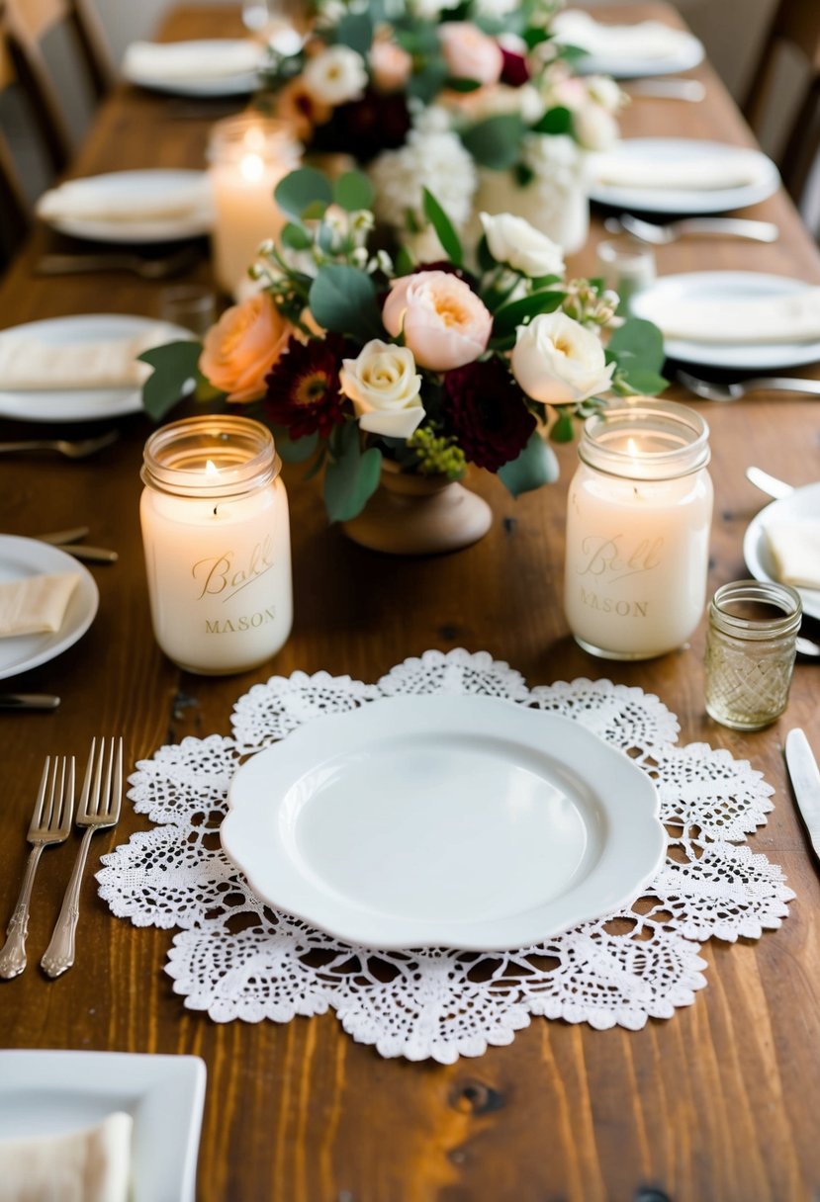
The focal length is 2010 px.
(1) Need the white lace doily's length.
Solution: 37.7 centimeters
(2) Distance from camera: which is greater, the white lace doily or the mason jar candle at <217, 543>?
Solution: the mason jar candle
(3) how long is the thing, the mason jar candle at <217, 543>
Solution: 16.5 centimeters
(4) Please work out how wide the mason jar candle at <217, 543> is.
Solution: 9.3 centimeters
